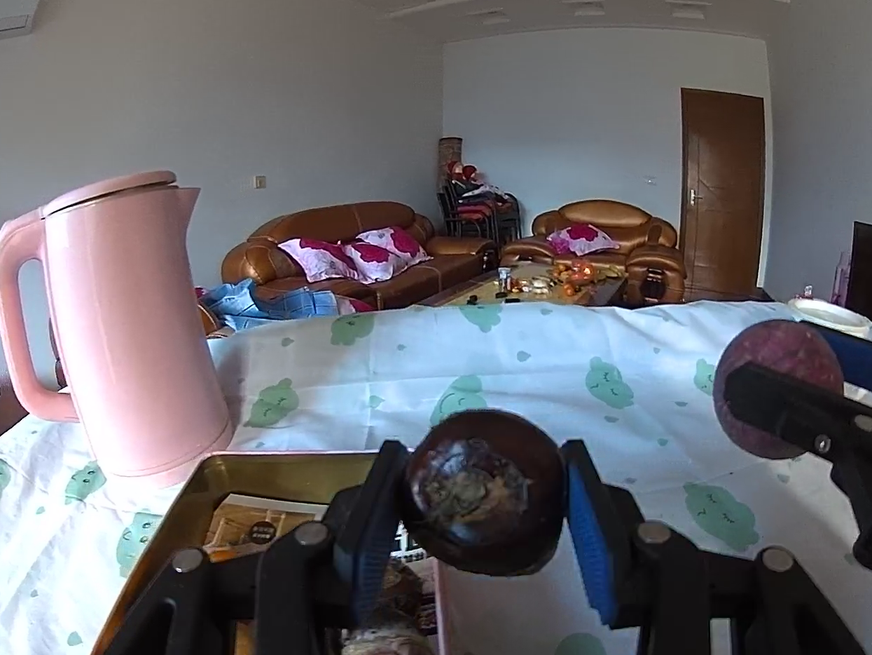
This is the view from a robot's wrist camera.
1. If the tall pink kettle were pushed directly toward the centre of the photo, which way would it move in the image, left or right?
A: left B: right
B
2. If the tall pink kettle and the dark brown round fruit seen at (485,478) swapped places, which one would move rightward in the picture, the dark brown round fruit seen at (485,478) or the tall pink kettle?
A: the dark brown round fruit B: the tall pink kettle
B
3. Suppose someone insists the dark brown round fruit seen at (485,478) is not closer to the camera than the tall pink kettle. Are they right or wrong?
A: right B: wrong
B
